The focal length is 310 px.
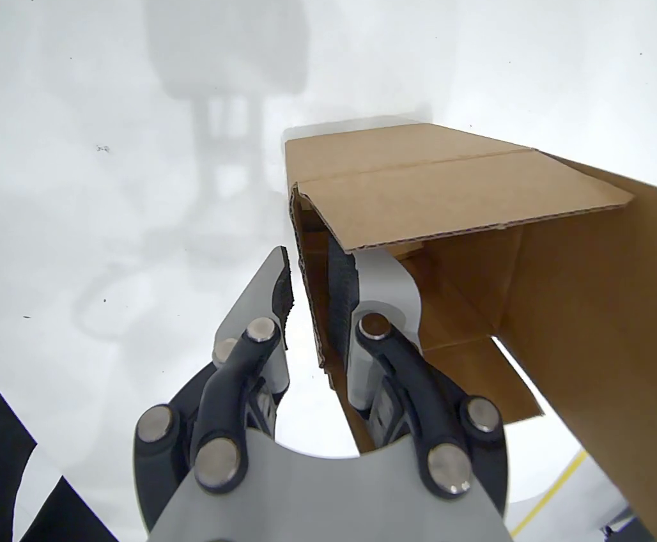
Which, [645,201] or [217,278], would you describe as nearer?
[645,201]

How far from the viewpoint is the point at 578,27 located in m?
0.147

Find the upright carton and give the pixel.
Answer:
[454, 197]

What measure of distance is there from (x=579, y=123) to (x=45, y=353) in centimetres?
38.5

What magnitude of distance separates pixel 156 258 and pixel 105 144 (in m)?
0.067

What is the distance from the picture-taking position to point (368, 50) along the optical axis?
0.478ft

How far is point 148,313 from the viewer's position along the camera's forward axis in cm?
20.6

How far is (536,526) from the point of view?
2.337 meters

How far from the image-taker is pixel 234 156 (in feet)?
0.540

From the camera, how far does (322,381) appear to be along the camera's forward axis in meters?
0.257

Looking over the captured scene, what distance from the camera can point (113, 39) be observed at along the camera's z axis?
131 mm

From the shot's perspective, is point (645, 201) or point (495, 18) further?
point (495, 18)

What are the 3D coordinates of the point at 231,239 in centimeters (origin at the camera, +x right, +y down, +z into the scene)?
(-6.1, -1.9, 18.8)

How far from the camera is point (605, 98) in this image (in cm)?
16.7

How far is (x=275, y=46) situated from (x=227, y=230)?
0.331 ft

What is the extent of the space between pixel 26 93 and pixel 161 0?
79mm

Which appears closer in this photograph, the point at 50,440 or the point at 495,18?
the point at 495,18

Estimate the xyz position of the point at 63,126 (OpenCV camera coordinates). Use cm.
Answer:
(-13.2, -7.1, 14.6)
